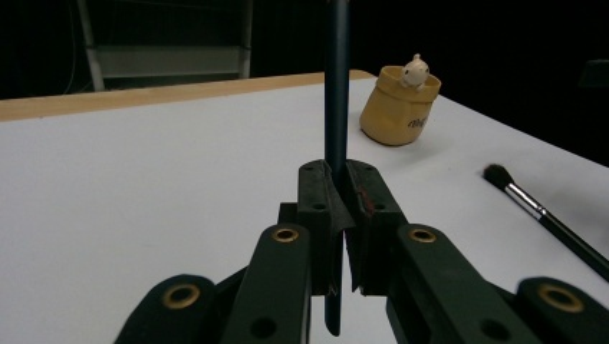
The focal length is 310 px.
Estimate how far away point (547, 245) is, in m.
0.278
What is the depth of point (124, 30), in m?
1.403
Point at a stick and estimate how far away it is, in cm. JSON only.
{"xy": [335, 86], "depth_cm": 8.5}
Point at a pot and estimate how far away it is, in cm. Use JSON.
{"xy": [398, 108], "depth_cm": 35.3}
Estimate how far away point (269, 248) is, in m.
0.067
